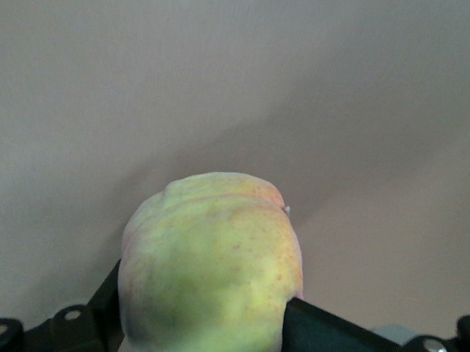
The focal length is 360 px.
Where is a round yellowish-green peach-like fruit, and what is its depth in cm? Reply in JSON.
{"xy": [210, 273], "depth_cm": 11.0}
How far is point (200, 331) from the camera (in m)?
0.105
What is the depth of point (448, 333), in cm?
27.0
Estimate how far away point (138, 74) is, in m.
0.198
